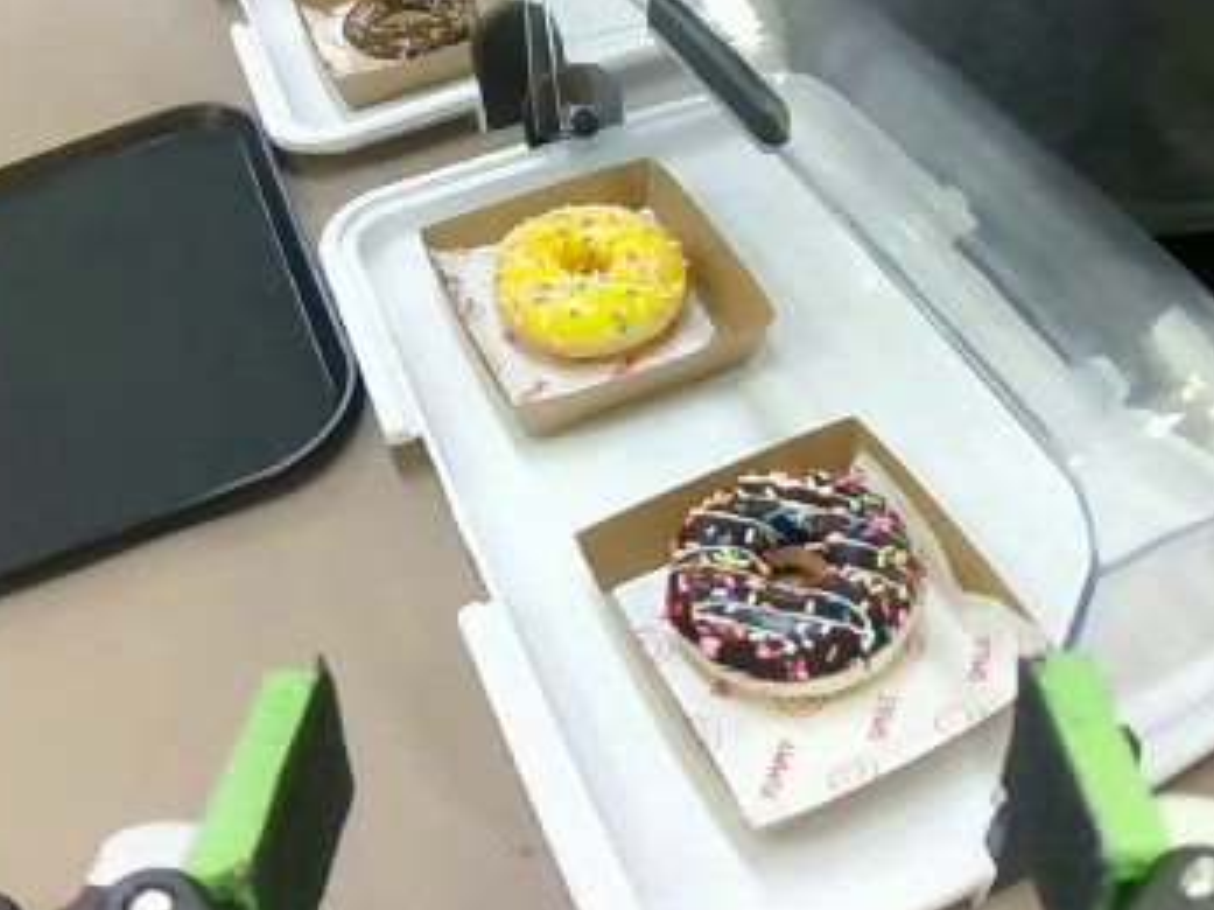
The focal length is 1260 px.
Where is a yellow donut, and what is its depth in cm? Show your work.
Position in the image: (593, 278)
Endpoints: (495, 283), (683, 283)
Size in the image = 683 − 495 = 188 px
Physical size ≈ 8.8 cm
Distance = focal length × physical size / size in the image = 1260 × 8.8 / 188 = 59.0 cm
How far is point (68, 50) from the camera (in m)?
0.876
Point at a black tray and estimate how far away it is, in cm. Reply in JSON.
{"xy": [103, 323], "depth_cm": 64.2}
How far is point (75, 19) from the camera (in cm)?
91.8
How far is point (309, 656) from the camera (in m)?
0.483
